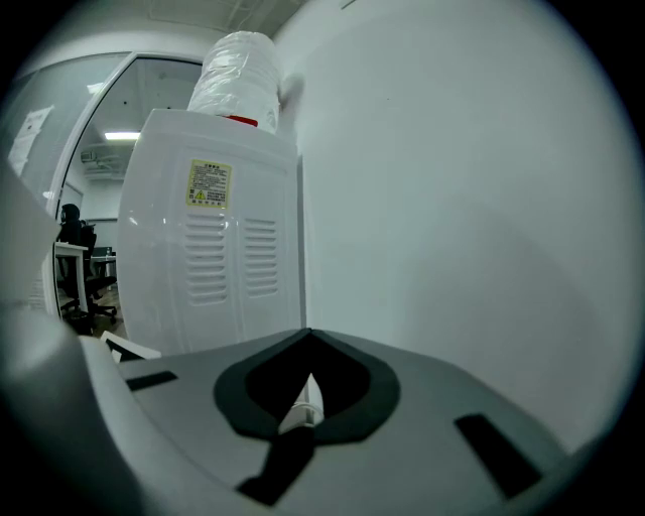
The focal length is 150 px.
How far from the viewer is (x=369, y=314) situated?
0.567ft

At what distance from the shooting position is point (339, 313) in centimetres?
21.1

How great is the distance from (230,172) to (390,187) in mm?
220

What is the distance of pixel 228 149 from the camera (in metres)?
0.185

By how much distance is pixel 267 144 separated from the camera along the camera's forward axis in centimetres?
22.7

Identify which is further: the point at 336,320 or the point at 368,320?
the point at 336,320

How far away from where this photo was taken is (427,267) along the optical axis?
0.123 meters

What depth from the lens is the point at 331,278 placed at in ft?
0.729

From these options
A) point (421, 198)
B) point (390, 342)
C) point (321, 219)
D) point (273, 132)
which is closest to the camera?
point (421, 198)

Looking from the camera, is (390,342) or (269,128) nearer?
(390,342)

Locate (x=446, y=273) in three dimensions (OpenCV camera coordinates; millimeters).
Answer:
(113, 14, 110)

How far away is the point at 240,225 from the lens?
206 millimetres

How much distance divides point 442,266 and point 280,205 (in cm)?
24.0

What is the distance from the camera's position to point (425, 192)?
0.120 metres

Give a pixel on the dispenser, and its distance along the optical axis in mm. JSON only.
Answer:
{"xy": [213, 243], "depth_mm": 183}

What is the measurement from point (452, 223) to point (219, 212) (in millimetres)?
269

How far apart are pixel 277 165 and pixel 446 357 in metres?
0.352

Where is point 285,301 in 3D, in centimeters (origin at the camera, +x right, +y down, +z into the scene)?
(-5.6, 7.7, 25.3)
